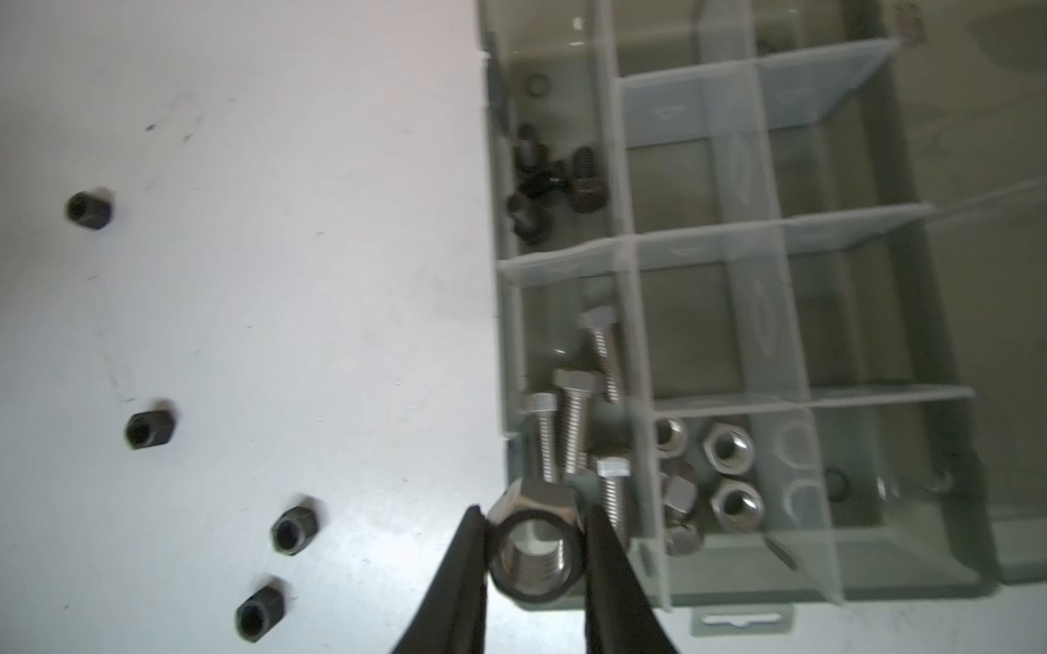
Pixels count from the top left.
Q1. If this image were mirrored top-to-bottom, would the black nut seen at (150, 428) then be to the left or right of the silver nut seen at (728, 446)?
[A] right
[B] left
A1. B

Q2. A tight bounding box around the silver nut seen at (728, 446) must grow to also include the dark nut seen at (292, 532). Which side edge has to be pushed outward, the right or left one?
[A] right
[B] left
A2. B

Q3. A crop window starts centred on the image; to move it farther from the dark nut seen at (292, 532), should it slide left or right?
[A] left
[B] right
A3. B

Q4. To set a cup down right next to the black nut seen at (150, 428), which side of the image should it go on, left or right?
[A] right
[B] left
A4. B

